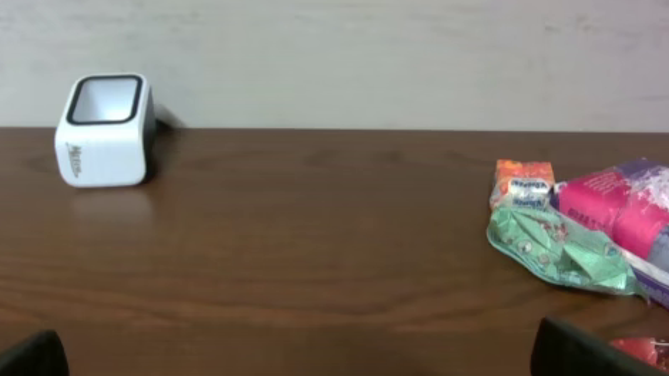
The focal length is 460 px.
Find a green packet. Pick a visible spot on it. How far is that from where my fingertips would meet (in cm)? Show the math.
Where the fingertips would meet: at (289, 368), depth ≈ 9.5 cm
Green packet: at (571, 255), depth ≈ 32.4 cm
Ahead = object depth - fingertip depth = 32.4 - 9.5 = 22.9 cm
Right of the fingertips ≈ 19.9 cm
Down from the fingertips ≈ 0.5 cm
Total distance = √(ahead² + right² + down²) = √(22.9² + 19.9² + 0.5²) = 30.3 cm
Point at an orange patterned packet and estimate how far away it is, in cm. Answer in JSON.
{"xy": [524, 178], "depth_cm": 43.5}
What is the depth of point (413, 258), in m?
0.387
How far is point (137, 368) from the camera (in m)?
0.295
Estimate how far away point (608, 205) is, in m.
0.355
